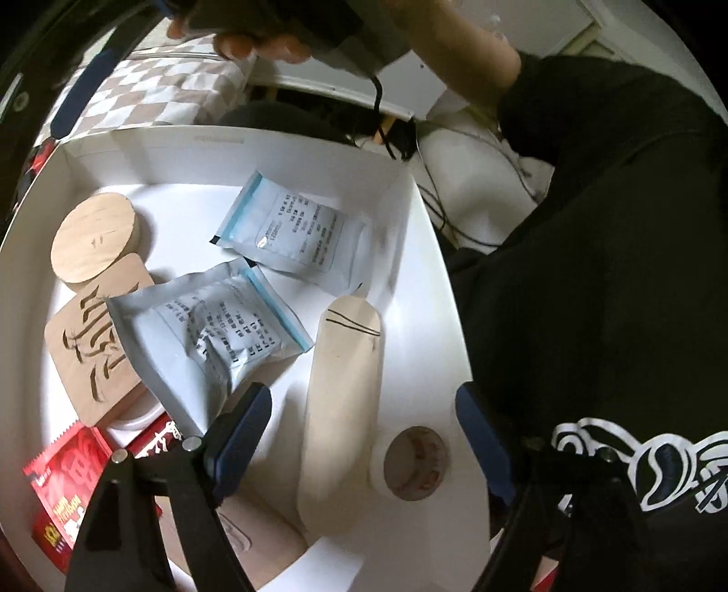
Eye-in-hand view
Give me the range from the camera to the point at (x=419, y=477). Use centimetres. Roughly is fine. 14 cm
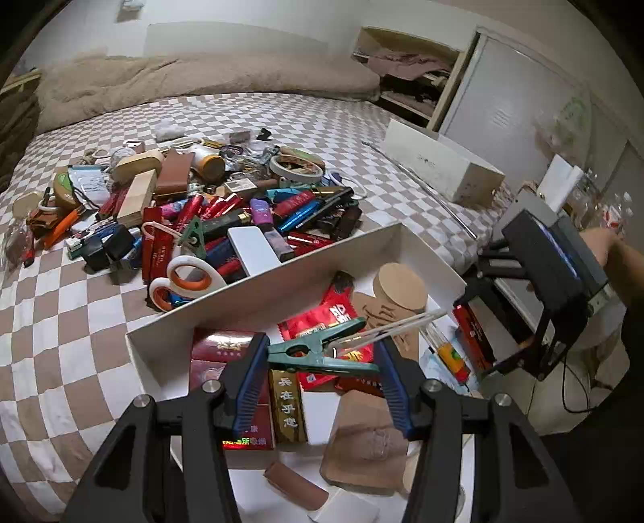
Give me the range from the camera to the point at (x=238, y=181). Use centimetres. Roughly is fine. 33 cm
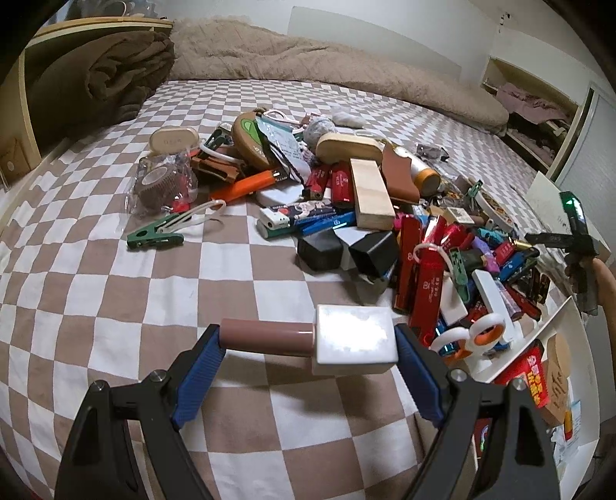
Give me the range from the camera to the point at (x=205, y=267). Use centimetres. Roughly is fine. 17 cm
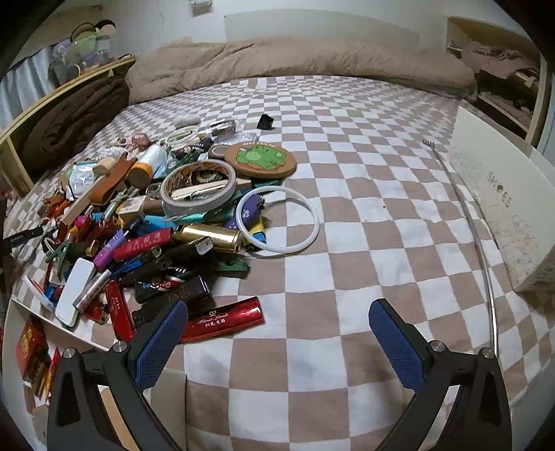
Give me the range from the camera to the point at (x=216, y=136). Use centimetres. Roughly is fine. 36 cm
